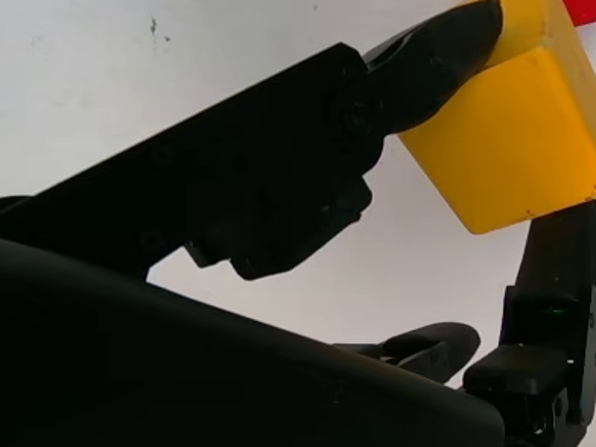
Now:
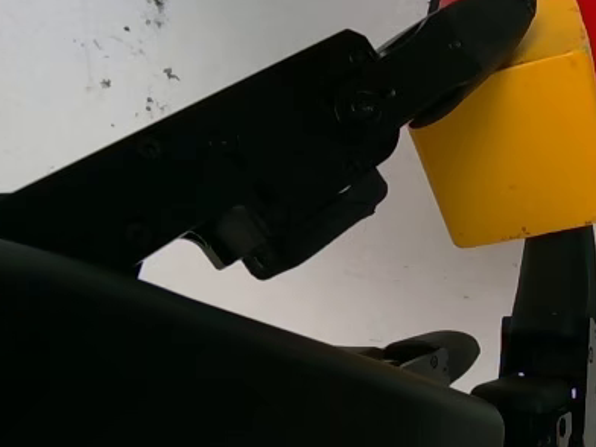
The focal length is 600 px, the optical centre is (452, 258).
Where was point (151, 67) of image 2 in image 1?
out of view
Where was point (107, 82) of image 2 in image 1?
out of view
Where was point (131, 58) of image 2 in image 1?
out of view
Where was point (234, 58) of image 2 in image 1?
out of view
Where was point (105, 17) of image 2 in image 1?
out of view
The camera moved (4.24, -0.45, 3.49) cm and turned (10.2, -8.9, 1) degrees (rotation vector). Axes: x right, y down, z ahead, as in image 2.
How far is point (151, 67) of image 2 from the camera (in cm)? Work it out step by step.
Match in image 1: out of view, so can't triangulate
Depth ≈ 24.3 cm
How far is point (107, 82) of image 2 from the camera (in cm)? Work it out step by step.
Match in image 1: out of view, so can't triangulate
Depth ≈ 24.9 cm
